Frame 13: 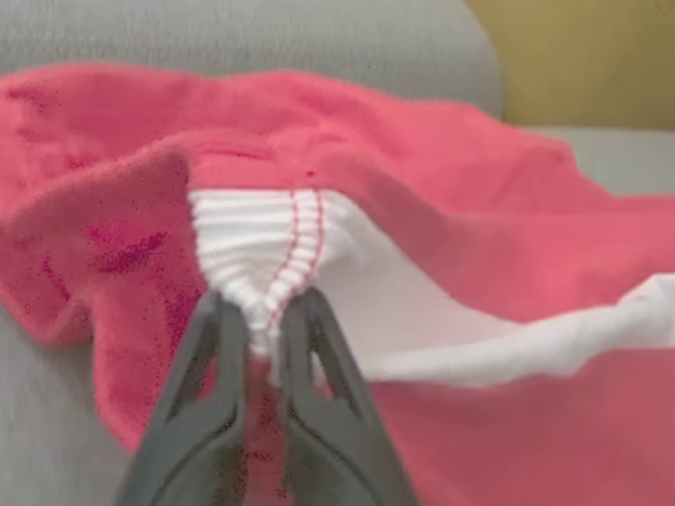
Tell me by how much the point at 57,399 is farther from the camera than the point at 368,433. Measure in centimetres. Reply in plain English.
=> Along the optical axis, the point at 57,399 is offset behind the point at 368,433 by 9.6cm.
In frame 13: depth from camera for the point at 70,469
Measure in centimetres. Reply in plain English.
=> The distance from the camera to the point at 70,469 is 16.5cm.
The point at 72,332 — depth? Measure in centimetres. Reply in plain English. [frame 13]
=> The distance from the camera to the point at 72,332 is 18.3cm.
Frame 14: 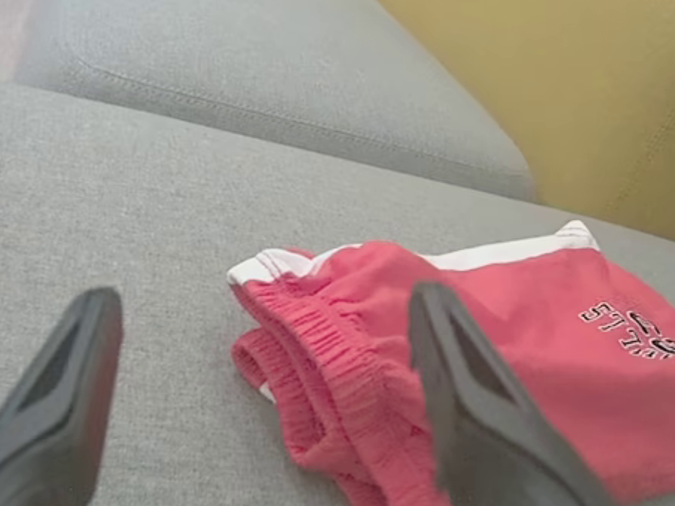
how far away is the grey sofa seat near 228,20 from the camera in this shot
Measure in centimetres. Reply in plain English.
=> Measured from the camera, the grey sofa seat near 228,20 is 75.5cm away.
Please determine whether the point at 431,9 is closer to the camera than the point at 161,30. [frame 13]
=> No.
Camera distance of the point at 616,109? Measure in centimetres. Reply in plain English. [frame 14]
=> The camera depth at the point at 616,109 is 78.7cm.
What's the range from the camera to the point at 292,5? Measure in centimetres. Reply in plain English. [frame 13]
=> Looking through the camera, the point at 292,5 is about 45.7cm away.
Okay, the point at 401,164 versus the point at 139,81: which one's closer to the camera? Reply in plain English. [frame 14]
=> Looking at the point at 401,164 and the point at 139,81, what sits nearer the lens is the point at 139,81.
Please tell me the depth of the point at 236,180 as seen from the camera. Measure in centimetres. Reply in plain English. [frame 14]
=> Measured from the camera, the point at 236,180 is 43.0cm away.
